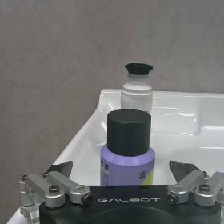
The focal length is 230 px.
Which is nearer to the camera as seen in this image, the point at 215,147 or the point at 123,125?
the point at 123,125

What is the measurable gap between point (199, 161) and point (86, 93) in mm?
292

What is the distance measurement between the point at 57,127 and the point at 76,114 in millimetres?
69

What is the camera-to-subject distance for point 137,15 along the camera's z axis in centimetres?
46.4

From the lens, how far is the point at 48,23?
496 millimetres

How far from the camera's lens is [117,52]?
494 mm

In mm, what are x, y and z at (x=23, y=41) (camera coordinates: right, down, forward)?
(-207, -163, 519)

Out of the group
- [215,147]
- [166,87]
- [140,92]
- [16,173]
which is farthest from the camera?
[16,173]

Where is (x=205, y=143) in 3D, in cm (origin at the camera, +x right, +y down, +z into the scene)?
(17.6, 5.8, 42.2)

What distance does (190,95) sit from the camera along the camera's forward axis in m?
0.484

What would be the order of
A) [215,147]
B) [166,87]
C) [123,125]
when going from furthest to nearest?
[166,87] → [215,147] → [123,125]

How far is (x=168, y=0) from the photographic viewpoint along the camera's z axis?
44.7 centimetres

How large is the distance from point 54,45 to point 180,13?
0.278 m

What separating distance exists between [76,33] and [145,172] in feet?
1.344

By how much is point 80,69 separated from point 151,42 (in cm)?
16.8

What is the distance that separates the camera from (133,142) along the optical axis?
0.514 feet

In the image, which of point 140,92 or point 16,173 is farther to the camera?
point 16,173

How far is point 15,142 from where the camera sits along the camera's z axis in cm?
62.2

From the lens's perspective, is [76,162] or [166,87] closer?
[76,162]

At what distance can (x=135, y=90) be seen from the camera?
0.890 ft

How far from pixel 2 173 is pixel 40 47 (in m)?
0.405

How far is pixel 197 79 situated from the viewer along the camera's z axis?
1.597ft

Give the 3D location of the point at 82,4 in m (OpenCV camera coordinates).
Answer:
(-0.062, -0.227, 0.472)
